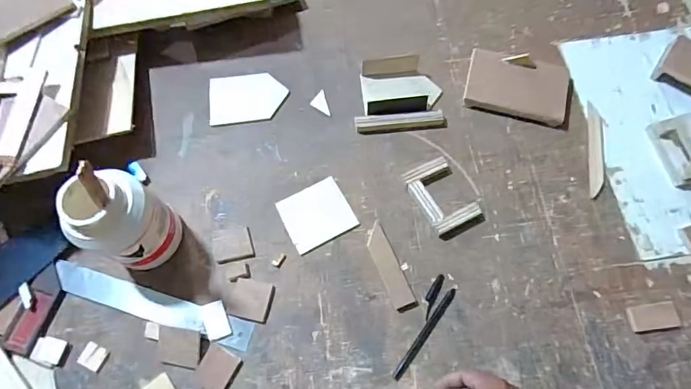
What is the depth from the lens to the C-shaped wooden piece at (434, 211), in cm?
62.8
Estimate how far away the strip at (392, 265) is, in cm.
59.6
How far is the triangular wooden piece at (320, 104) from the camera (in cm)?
69.3
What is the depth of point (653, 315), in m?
0.568
